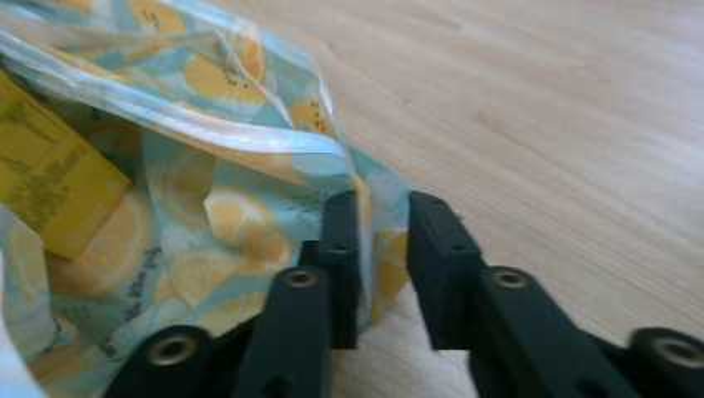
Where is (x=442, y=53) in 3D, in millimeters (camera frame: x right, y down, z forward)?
(50, -79, 197)

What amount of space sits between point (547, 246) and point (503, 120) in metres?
0.065

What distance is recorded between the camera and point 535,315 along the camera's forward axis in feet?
0.192

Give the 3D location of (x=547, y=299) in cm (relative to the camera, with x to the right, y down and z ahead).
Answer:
(3.4, 1.8, 6.2)

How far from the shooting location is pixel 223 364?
0.198 ft

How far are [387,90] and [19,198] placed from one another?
15.6 centimetres

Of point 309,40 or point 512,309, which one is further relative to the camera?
point 309,40

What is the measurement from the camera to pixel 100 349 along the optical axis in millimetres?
121

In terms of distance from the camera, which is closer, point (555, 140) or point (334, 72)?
point (555, 140)

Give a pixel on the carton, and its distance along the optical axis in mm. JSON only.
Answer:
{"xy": [50, 191], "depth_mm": 129}

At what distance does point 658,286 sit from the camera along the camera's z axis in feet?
0.464

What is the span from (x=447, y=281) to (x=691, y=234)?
0.145 metres

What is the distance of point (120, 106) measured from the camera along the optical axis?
108 millimetres

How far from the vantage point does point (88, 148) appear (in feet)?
0.451

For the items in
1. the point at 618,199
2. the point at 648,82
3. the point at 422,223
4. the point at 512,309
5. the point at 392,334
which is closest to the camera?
the point at 512,309

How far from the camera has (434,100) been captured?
0.183m

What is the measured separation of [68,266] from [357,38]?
17.8 centimetres

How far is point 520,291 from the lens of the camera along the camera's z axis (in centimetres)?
6.5
